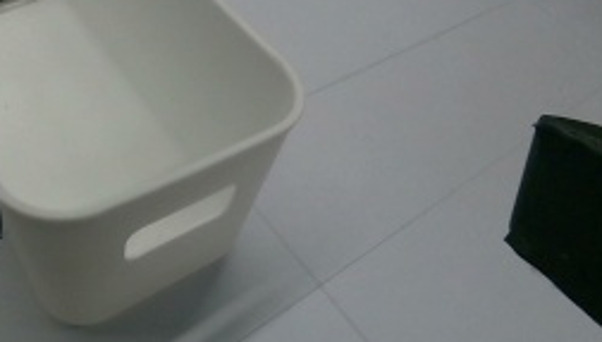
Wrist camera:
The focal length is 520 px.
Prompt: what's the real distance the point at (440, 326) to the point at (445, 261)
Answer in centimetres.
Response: 3

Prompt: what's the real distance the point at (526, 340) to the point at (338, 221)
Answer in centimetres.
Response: 10

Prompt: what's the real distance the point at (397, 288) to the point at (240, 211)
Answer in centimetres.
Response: 9

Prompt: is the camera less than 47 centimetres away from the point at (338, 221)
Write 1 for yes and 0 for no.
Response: 1

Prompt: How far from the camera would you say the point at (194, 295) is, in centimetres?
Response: 21

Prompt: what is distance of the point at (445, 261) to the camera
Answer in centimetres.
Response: 26

